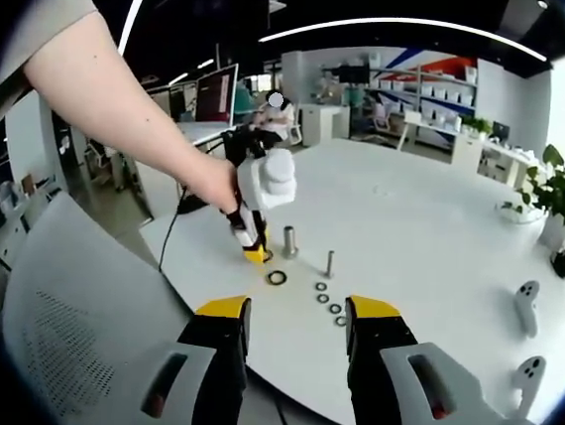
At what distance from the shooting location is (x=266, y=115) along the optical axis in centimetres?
252.8

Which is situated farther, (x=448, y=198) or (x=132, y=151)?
(x=448, y=198)

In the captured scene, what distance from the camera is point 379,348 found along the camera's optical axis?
6.0 centimetres

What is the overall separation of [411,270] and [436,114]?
5.127 meters

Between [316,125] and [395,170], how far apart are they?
2928 mm

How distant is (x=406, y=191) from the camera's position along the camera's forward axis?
1.975 feet

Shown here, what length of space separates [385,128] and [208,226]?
4.347 metres

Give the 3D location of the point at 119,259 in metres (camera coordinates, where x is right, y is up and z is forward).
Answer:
(-0.286, -0.084, 0.280)

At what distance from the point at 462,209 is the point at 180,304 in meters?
0.792

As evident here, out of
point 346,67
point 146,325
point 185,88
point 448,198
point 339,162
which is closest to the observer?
point 146,325

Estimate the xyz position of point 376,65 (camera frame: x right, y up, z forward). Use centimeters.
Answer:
(240.1, 380.1, 405.1)

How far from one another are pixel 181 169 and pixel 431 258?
0.471 m

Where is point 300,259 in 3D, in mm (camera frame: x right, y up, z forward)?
(35, -90, 394)

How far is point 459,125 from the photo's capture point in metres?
1.999

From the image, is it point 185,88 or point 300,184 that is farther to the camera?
point 185,88

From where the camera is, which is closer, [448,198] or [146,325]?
[146,325]

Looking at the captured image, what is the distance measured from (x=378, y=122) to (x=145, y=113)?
4.494 m

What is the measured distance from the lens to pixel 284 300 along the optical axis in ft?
1.044

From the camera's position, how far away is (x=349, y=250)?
40.3 cm

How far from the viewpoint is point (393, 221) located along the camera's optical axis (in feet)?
1.546

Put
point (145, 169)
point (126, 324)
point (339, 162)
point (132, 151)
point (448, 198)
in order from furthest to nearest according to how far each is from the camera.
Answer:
point (145, 169) > point (339, 162) > point (448, 198) > point (126, 324) > point (132, 151)

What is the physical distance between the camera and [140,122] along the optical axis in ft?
0.541

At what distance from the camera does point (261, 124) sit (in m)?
2.576
